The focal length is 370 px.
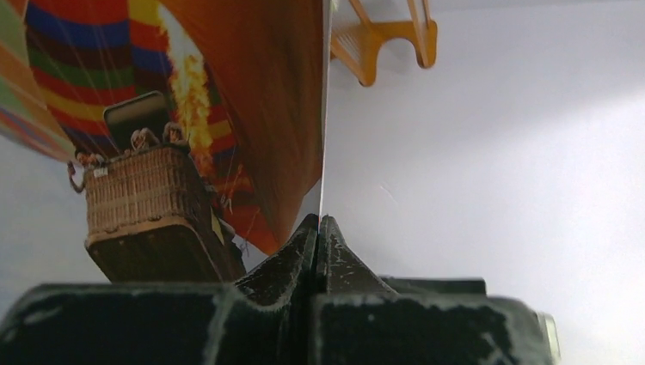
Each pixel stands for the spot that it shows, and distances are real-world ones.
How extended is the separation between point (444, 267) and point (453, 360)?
0.973 m

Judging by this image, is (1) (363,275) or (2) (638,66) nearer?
(1) (363,275)

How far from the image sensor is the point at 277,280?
0.271 feet

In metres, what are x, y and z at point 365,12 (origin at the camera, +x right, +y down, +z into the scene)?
(0.097, -0.387, 0.832)

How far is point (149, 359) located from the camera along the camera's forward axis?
31 millimetres

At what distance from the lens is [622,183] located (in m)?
0.801

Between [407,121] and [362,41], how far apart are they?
0.232m

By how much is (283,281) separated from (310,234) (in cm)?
3.5

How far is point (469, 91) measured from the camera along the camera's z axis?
897mm

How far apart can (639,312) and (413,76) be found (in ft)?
2.463

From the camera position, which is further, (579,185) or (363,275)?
(579,185)

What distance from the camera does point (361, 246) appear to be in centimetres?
100.3

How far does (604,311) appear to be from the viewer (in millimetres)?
822

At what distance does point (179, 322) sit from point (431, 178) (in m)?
0.948

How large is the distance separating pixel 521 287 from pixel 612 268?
198 millimetres

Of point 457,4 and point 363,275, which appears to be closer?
point 363,275

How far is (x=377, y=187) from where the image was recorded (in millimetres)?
982

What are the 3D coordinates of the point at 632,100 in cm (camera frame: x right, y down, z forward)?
(68.8, -18.1, 78.7)

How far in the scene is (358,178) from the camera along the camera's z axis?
99.8 centimetres

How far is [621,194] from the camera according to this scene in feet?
2.632

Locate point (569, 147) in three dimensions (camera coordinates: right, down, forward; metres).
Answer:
(0.574, -0.082, 0.832)
